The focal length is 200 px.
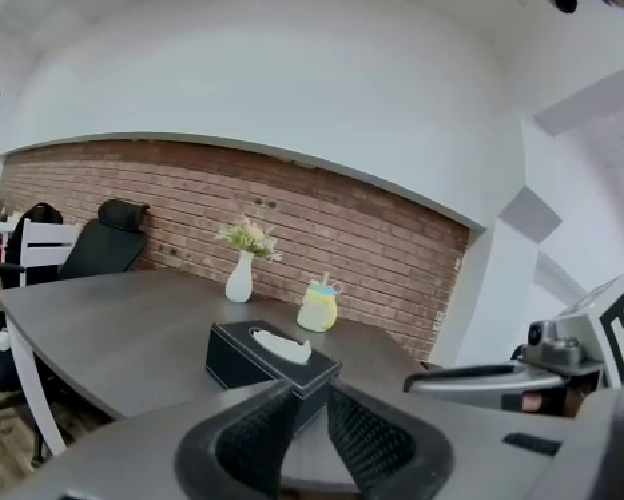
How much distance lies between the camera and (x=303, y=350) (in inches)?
11.84

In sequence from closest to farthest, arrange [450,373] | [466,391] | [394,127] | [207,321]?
[466,391] < [450,373] < [207,321] < [394,127]

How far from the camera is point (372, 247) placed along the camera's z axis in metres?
0.99

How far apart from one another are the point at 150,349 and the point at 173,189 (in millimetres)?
970

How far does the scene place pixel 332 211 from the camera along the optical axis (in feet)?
3.26

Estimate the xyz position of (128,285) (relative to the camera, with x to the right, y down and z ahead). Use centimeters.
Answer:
(-63.5, 9.8, 54.8)

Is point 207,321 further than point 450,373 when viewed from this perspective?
Yes

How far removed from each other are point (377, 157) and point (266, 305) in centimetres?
82.2

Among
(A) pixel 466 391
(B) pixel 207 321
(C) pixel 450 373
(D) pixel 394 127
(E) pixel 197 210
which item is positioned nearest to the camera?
(A) pixel 466 391

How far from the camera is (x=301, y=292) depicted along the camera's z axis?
3.186 ft

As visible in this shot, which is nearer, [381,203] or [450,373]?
[450,373]

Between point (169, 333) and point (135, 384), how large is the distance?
18.5 centimetres

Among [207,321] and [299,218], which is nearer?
[207,321]

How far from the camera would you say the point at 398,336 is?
0.97m

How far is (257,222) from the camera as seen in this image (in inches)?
38.66

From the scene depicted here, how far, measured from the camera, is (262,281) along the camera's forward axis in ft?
3.18

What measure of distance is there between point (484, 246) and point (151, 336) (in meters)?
1.36

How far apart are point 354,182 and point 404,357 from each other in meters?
0.83

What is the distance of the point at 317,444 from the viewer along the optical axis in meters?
0.21

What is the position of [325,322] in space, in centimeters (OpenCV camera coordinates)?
(4.8, 25.7, 67.9)

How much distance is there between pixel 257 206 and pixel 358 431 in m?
1.01

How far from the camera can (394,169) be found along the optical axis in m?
0.87

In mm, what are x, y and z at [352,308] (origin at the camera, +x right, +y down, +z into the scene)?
(204, 290, 974)
